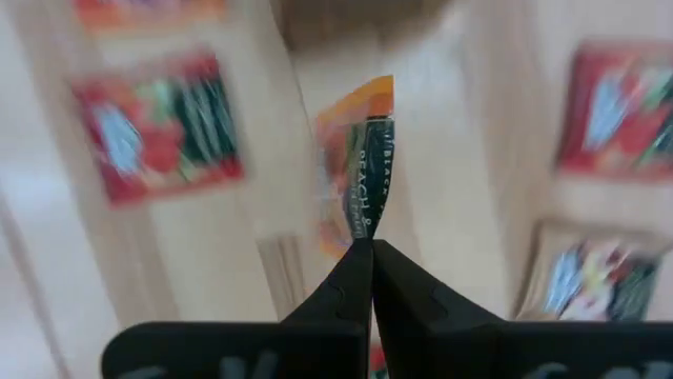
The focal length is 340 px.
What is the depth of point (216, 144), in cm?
18.0
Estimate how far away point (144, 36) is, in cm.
17.3
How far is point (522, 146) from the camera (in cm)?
18.2
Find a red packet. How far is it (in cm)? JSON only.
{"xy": [155, 105], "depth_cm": 17.7}
